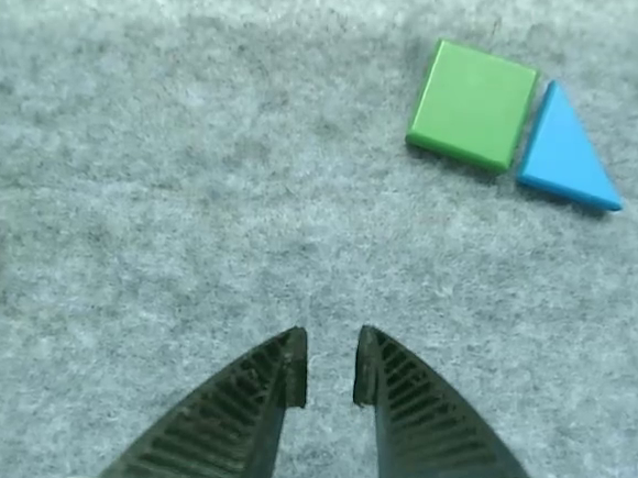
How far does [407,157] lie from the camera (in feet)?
0.561

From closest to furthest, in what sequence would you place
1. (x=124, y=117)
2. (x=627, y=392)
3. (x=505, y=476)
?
(x=505, y=476) < (x=627, y=392) < (x=124, y=117)

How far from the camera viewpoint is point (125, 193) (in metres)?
0.175

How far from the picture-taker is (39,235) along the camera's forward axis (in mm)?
175

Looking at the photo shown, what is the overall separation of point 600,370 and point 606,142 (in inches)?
3.03

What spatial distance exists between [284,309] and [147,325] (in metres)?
0.046

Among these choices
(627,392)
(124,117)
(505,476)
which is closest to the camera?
(505,476)

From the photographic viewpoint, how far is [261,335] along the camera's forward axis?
167mm

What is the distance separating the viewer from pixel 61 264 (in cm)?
17.4

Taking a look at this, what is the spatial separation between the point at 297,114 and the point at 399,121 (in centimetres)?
3.6

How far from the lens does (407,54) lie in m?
0.175

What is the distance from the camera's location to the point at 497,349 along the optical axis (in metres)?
0.161

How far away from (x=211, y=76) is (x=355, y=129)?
54mm

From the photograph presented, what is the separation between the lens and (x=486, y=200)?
0.168 meters

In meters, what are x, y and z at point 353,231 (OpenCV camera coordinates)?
(0.012, -0.003, 0.169)

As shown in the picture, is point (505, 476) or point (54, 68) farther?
point (54, 68)

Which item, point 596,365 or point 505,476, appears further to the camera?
point 596,365

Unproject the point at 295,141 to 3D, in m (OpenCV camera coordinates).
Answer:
(-0.008, -0.034, 0.174)

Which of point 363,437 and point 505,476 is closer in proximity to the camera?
point 505,476

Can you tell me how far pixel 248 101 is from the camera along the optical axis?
17.7 centimetres

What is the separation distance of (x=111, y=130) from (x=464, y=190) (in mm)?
124

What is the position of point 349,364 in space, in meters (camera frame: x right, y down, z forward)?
(0.010, 0.042, 0.165)

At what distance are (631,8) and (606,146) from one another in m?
0.052
